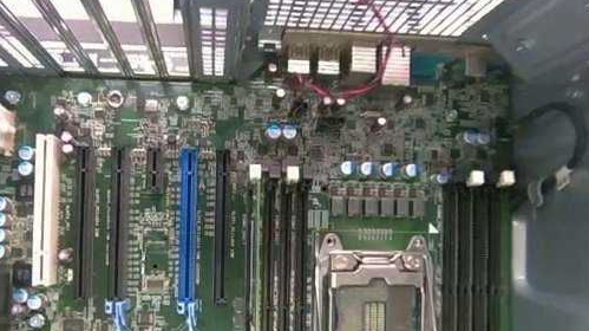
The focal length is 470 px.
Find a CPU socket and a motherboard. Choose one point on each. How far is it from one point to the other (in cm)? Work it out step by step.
CPU socket: at (375, 322), depth ≈ 28.9 cm
Motherboard: at (197, 239), depth ≈ 28.3 cm
Difference across the image ≈ 12.2 cm
Depth difference = 28.9 - 28.3 = 0.6 cm
Distance = √(difference across the image² + depth difference²) = √(12.2² + 0.6²) = 12.2 cm
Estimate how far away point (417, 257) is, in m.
0.290
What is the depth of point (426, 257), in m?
0.292
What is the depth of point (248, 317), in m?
0.284
